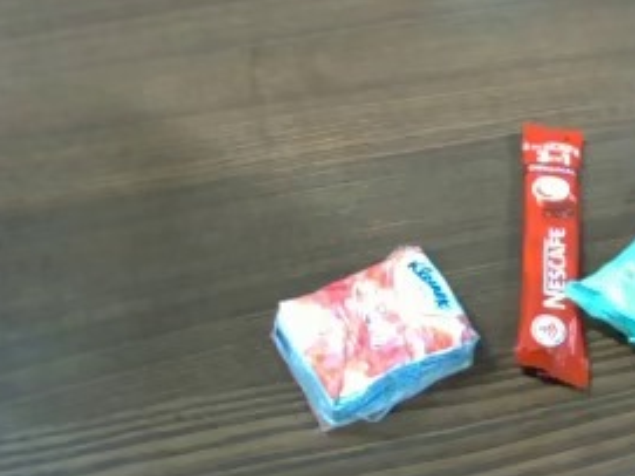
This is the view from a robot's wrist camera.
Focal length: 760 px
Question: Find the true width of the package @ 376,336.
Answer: 7.1 centimeters.

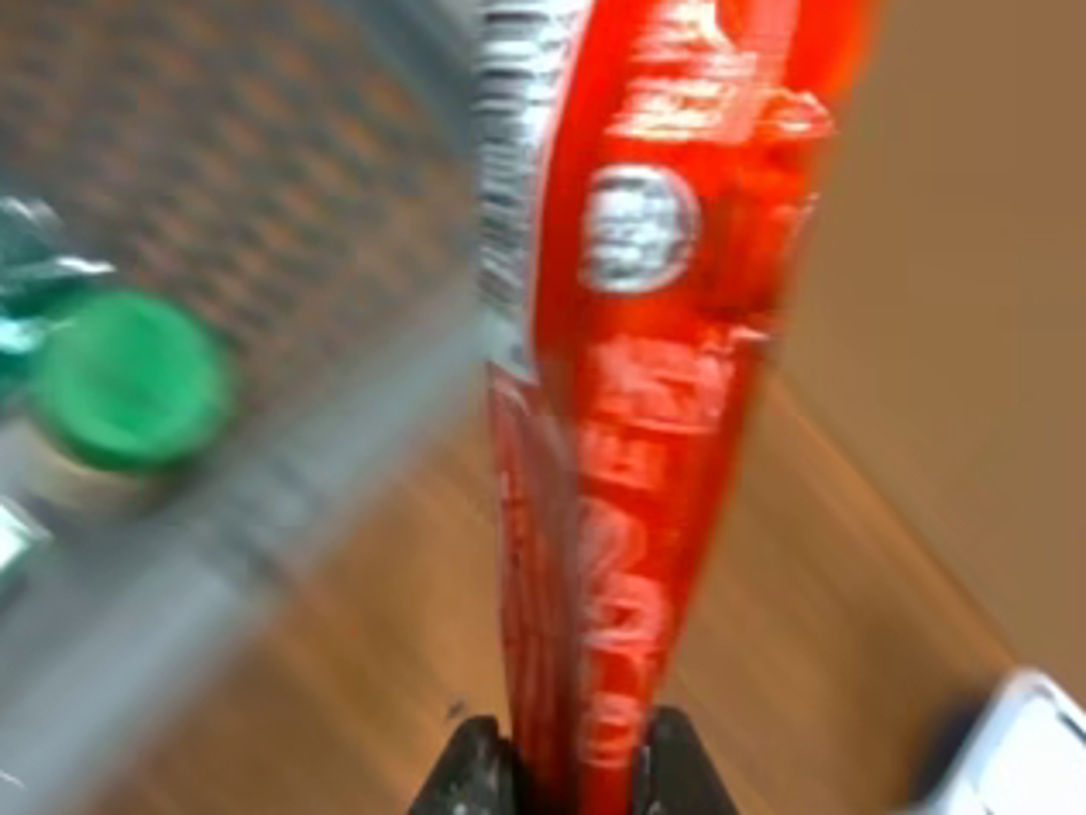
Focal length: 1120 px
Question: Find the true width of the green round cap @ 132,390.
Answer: 6.8 centimeters.

